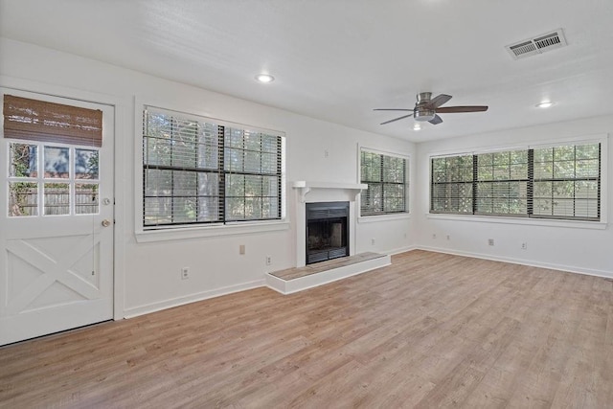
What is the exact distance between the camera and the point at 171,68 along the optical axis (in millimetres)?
2998

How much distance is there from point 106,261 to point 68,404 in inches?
56.7

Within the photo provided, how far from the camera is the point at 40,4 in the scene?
203 centimetres

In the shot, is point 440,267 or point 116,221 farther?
point 440,267

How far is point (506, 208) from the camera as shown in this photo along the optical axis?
575cm

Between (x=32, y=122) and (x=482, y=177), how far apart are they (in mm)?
6966

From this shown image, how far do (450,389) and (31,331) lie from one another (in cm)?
345

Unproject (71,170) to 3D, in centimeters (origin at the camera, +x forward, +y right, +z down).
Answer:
(277, -223, -33)

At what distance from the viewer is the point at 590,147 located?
4.85 meters

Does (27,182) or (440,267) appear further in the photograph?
(440,267)

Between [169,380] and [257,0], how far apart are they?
2.66 metres

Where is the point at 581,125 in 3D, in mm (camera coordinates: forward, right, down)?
(4832, 4553, -1299)

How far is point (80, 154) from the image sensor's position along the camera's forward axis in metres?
2.82

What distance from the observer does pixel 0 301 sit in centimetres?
245

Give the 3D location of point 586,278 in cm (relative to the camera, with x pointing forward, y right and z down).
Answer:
(457, 439, 115)

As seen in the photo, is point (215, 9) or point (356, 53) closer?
point (215, 9)

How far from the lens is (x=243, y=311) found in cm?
322

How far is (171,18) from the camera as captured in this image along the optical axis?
2154 millimetres

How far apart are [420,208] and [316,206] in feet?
11.0

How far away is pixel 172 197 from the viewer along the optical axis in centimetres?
342

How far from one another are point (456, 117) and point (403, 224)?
9.13 ft

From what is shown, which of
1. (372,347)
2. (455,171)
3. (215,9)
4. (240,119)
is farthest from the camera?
(455,171)

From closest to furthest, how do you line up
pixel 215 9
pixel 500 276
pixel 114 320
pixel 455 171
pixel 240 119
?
pixel 215 9 < pixel 114 320 < pixel 240 119 < pixel 500 276 < pixel 455 171
